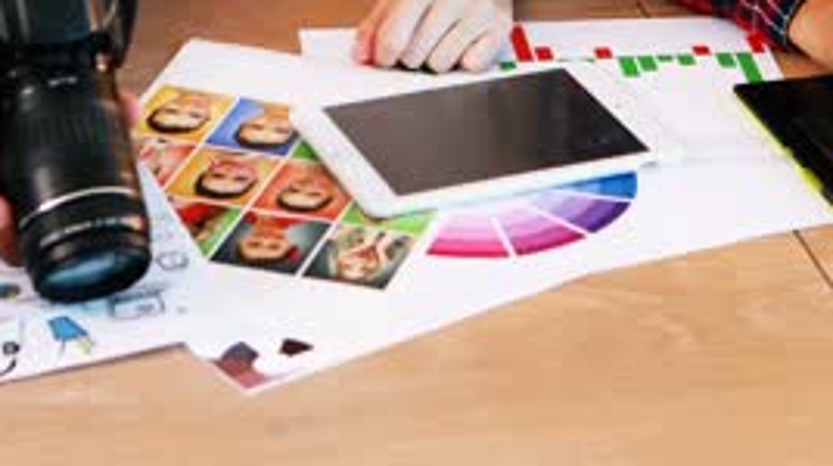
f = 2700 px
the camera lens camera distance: 125 cm.
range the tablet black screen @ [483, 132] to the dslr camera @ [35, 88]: 26 cm.
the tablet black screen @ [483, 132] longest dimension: 14 cm.
